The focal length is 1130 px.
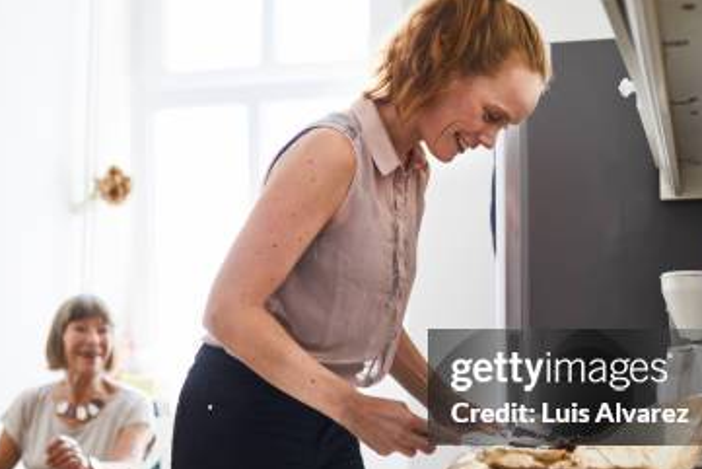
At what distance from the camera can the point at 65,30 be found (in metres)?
4.21

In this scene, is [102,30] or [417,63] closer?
[417,63]

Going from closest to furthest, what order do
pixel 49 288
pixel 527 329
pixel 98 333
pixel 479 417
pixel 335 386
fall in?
pixel 335 386, pixel 479 417, pixel 527 329, pixel 98 333, pixel 49 288

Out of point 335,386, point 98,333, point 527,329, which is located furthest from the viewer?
point 98,333

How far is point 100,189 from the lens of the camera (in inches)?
168

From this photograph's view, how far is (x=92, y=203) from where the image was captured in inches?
169

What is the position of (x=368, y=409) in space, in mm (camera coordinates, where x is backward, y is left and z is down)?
(-1247, -19, 193)

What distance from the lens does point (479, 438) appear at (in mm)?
1424

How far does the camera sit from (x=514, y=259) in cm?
260

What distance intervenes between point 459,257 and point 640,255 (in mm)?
930

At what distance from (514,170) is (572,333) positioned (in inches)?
16.0

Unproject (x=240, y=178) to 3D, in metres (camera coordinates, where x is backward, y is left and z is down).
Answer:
(-4.51, 0.44, -0.22)

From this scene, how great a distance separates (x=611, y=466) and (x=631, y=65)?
455 mm

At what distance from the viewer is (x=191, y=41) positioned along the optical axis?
4655 mm

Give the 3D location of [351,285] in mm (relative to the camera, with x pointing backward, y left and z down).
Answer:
(-1398, 0, 63)

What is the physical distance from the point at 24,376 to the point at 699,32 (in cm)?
313

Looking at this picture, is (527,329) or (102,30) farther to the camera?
(102,30)

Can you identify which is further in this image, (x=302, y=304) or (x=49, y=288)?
(x=49, y=288)

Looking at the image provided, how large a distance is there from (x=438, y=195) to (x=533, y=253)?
2.91 ft

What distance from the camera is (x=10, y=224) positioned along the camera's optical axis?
12.6ft

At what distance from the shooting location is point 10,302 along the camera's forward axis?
12.6ft

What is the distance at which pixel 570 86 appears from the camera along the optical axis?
259 cm

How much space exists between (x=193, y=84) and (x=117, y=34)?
361 millimetres
